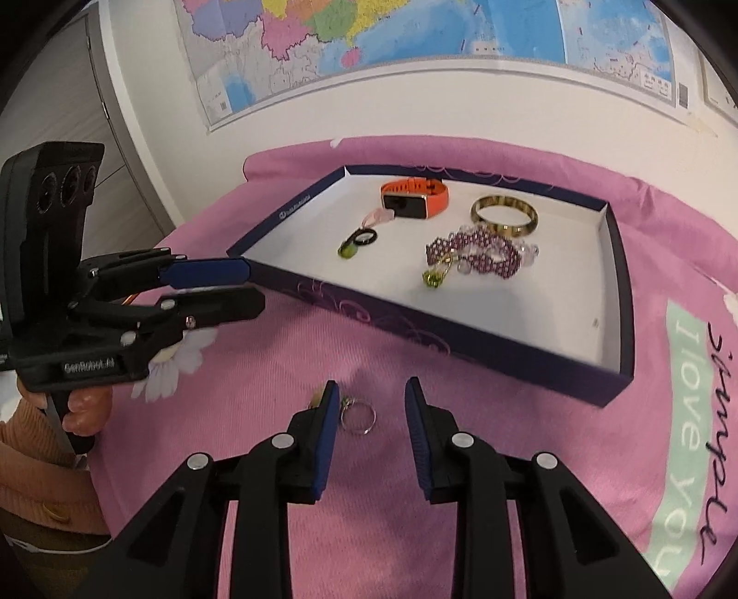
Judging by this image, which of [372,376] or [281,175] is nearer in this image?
[372,376]

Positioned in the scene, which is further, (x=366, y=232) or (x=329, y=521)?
(x=366, y=232)

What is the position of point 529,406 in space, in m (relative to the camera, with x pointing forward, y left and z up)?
(0.120, -0.079, -0.044)

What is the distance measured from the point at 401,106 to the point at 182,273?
0.341m

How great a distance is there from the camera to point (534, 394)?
0.405ft

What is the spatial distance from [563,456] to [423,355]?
9.4 centimetres

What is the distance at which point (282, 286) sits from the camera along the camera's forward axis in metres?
0.206

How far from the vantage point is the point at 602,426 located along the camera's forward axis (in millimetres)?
100

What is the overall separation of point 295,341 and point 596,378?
174mm

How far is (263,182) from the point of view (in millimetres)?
458

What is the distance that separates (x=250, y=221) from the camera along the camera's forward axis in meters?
0.334

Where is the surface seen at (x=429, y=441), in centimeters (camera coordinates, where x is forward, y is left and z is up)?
(8.0, -1.8, -3.8)

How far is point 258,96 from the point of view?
0.394 meters

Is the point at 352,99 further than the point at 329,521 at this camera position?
Yes

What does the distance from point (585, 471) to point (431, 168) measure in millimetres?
285

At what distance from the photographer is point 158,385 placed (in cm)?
17.9

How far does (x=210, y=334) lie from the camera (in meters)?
0.205
